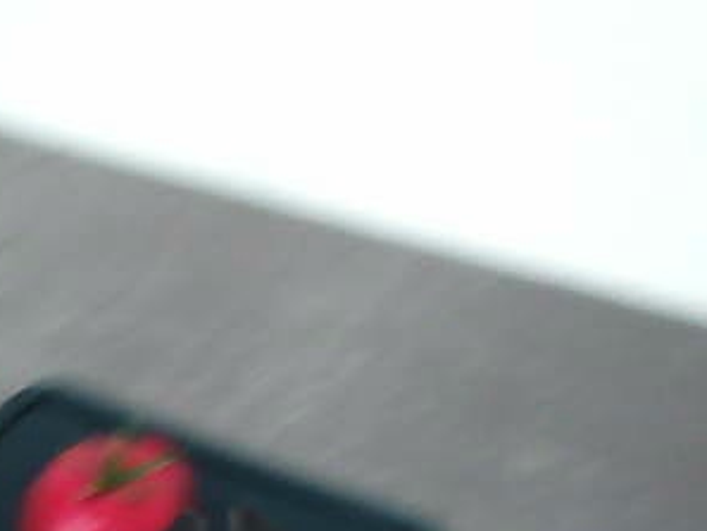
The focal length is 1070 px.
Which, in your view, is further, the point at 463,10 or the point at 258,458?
the point at 463,10

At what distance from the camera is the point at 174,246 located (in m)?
0.786

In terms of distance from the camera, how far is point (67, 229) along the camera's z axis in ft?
2.593

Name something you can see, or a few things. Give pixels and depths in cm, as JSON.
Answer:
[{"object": "tomato", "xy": [101, 517], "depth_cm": 47.1}]

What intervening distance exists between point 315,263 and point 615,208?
0.681ft

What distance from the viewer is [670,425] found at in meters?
0.674

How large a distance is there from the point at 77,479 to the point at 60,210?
1.214ft

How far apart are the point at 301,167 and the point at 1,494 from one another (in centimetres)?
36.4

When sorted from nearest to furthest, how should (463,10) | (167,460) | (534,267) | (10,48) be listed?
(167,460)
(463,10)
(534,267)
(10,48)

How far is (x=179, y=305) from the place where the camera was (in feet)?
2.379

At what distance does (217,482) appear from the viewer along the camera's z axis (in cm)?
58.4

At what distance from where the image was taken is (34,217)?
80.2 centimetres

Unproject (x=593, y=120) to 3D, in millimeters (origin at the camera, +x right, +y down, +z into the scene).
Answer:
(155, -95, 732)

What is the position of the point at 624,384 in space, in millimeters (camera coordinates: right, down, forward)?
(168, 75, 702)

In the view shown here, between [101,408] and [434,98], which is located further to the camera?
[434,98]

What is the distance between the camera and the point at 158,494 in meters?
0.487

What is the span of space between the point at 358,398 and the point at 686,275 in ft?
0.829

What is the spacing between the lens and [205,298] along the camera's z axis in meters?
0.734
